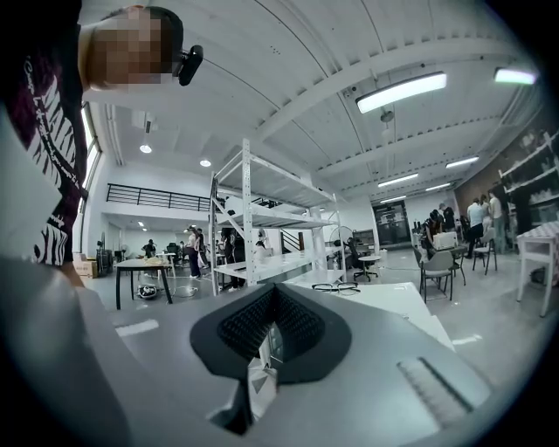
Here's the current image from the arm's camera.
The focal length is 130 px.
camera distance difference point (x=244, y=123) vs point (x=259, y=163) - 0.66 m.
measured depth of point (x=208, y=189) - 6.39 m.
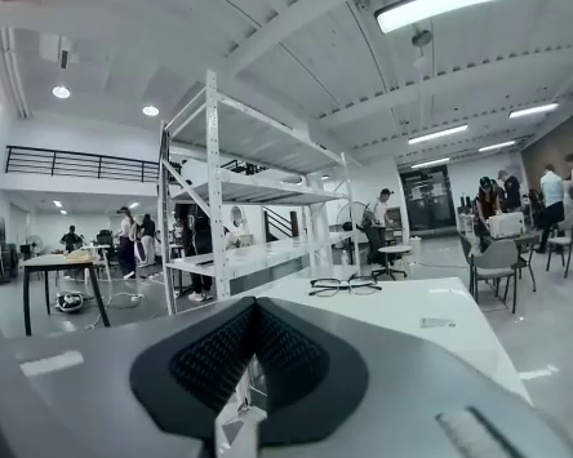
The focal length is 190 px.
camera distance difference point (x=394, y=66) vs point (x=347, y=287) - 1.38 m.
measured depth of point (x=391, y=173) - 4.90 m.
